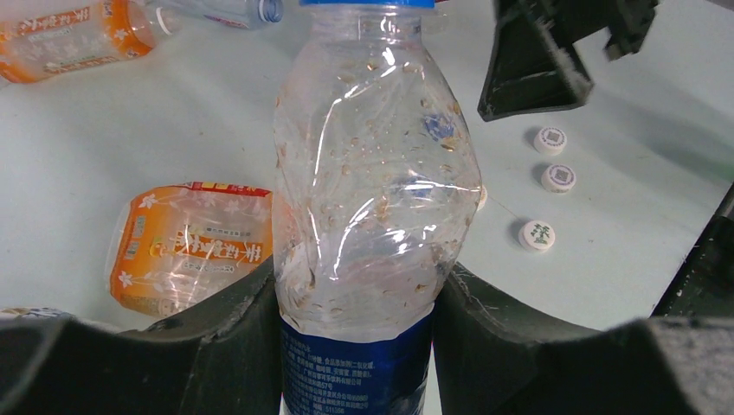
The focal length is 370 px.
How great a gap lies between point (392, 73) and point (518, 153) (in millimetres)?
341

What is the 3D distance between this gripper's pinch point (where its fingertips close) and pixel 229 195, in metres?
0.211

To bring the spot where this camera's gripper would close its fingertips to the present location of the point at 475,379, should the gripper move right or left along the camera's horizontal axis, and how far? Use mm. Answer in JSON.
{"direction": "right", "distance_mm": 25}

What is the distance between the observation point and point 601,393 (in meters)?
0.041

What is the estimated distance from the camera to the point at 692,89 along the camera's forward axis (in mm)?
420

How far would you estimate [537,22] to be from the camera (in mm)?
189

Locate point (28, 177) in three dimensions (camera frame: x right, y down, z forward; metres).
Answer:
(-0.369, -0.033, 0.399)

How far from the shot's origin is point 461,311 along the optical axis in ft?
0.290

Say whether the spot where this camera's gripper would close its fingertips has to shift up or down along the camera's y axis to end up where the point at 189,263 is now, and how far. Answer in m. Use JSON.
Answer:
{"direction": "down", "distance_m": 0.026}

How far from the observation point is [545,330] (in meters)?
0.066

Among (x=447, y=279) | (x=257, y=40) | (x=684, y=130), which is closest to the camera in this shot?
(x=447, y=279)

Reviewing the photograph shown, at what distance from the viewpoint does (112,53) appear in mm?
442

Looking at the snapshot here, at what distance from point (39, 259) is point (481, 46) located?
533 mm

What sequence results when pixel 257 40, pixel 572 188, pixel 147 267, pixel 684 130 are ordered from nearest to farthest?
pixel 147 267, pixel 572 188, pixel 684 130, pixel 257 40

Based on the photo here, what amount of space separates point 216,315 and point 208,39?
50.4cm

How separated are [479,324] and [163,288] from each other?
0.274 meters

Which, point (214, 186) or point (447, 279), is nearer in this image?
point (447, 279)

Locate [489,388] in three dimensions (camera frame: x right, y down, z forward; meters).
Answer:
(0.022, 0.034, 0.069)

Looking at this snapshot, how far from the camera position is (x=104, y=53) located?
17.31 inches

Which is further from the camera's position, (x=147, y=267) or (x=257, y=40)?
(x=257, y=40)

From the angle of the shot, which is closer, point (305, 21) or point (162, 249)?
point (162, 249)

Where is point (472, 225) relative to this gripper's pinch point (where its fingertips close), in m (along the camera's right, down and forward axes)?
(0.101, -0.002, 0.207)

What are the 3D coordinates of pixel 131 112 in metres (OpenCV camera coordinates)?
(-0.280, -0.112, 0.434)

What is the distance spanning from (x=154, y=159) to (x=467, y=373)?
0.420m

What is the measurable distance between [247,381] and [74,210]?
0.409 m

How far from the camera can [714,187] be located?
366mm

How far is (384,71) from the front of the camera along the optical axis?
0.278ft
